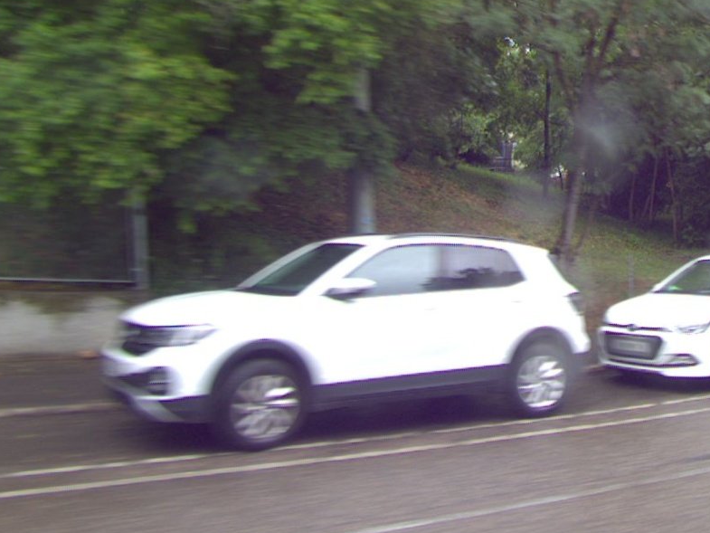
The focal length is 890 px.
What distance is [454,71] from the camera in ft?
51.6

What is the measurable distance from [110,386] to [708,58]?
357 inches

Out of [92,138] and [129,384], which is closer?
[129,384]

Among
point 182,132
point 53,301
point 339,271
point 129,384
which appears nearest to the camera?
point 129,384

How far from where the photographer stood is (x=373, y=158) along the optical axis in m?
10.7

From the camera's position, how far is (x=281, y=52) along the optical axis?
8.24 meters

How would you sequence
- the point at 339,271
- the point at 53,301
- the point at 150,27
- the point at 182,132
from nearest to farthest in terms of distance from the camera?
the point at 339,271, the point at 150,27, the point at 182,132, the point at 53,301

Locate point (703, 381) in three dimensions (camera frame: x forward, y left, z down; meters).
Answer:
(9.16, -3.74, 1.21)

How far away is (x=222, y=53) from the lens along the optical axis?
9.91 metres

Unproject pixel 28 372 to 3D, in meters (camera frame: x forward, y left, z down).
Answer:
(9.22, 2.98, 0.94)

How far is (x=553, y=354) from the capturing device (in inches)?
313

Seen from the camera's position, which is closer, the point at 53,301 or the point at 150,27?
the point at 150,27

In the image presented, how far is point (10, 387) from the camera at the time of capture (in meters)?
8.70

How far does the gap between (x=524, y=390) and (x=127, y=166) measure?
4.46 m

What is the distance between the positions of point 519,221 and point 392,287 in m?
17.4

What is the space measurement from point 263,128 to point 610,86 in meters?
5.64

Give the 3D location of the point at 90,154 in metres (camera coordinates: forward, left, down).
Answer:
(8.97, 2.39, -1.02)

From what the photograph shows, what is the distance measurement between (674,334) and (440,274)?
10.3 ft

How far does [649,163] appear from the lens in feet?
114

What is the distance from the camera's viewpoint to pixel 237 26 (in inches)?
381

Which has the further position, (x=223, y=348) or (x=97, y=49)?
(x=97, y=49)

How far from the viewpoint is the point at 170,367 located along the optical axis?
259 inches

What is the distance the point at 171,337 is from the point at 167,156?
3.10 meters
